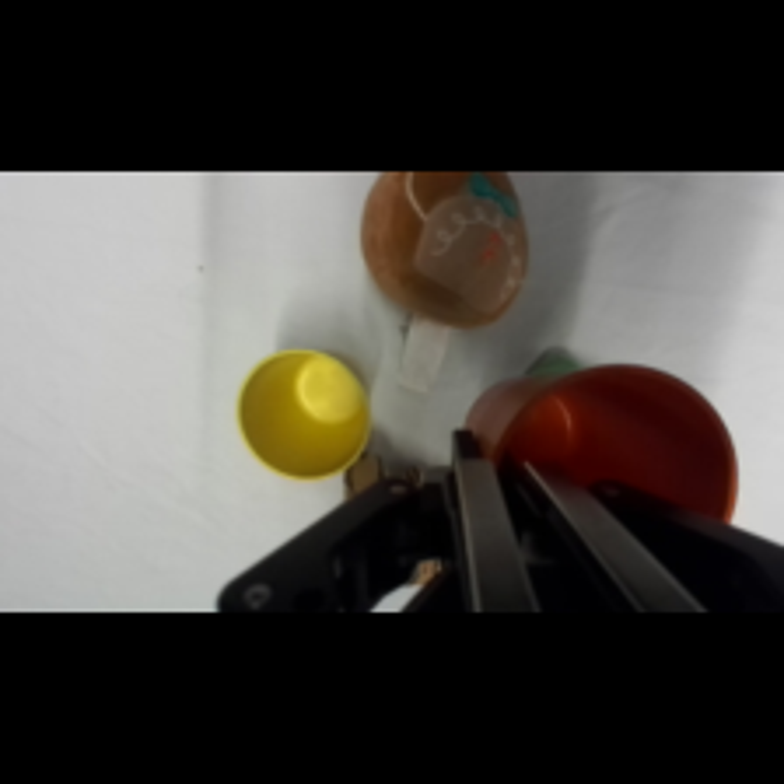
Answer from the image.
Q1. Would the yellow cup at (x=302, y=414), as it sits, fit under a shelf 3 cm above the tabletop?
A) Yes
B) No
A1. B)

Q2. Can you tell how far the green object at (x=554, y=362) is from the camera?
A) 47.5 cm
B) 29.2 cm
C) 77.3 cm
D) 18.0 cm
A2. B)

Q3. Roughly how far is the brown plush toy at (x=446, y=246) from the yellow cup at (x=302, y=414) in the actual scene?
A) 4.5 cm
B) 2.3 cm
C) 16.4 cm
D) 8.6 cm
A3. C)

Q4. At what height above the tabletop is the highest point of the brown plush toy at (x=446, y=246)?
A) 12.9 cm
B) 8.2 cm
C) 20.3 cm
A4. B)

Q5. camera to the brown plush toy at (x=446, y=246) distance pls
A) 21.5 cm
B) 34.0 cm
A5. A)

